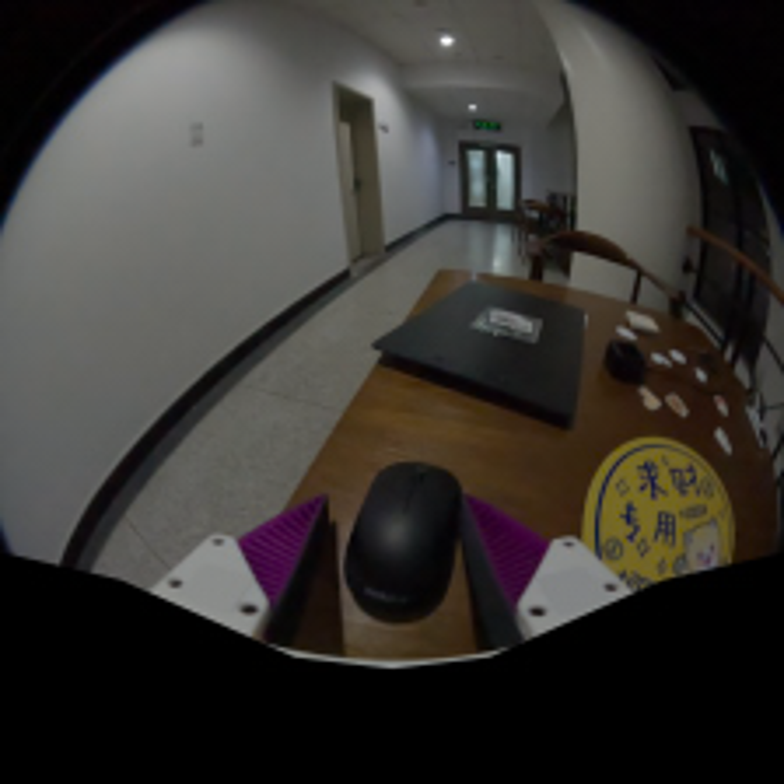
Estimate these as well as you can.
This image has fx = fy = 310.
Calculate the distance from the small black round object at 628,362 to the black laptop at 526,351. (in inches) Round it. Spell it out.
five inches
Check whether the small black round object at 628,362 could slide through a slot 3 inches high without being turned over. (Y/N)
Y
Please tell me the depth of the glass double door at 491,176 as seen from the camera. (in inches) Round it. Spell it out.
two hundred one inches
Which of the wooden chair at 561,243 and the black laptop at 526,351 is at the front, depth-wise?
the black laptop
